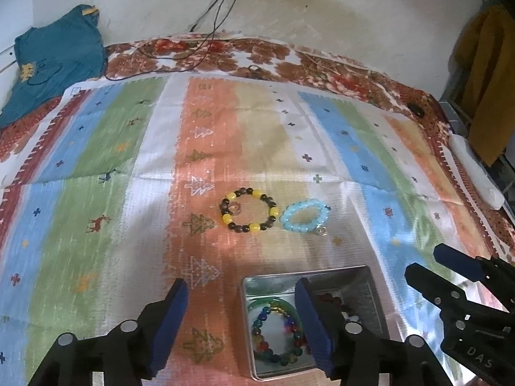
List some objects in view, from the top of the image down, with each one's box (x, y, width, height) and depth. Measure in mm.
1. colorful beaded bracelet: [220, 187, 59, 46], 305 mm
2. light blue beaded bracelet: [279, 199, 50, 36], 312 mm
3. copper ring: [228, 202, 13, 13], 311 mm
4. silver metal tray: [242, 266, 147, 115], 229 mm
5. colorful beaded bracelet: [248, 297, 59, 69], 210 mm

